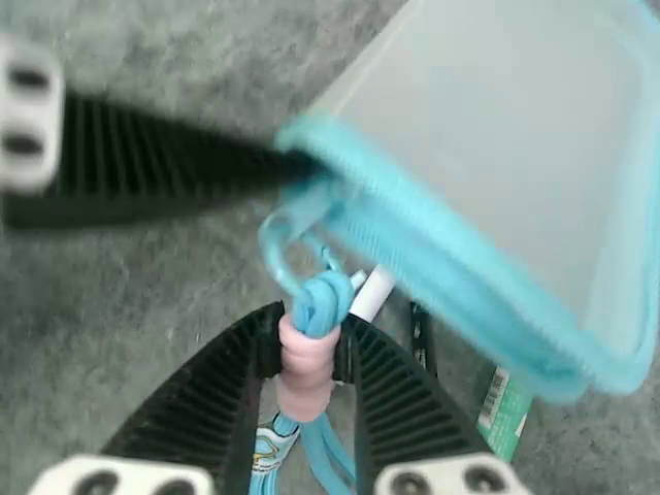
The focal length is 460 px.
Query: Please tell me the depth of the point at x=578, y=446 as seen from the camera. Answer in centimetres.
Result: 23.6 cm
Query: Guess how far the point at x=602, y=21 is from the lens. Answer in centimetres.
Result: 24.5 cm
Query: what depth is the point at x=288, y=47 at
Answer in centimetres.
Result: 22.3 cm
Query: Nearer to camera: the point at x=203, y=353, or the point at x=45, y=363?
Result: the point at x=203, y=353
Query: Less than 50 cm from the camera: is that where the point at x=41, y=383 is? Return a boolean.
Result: true
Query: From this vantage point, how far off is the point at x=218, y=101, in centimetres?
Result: 21.8 cm
